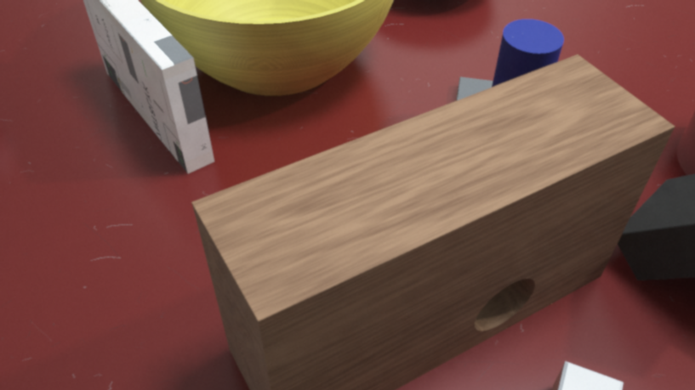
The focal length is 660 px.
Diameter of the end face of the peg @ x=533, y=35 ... 3.6 centimetres
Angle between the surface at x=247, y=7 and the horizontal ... 48 degrees
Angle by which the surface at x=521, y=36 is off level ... 0 degrees
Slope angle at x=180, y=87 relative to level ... 90 degrees
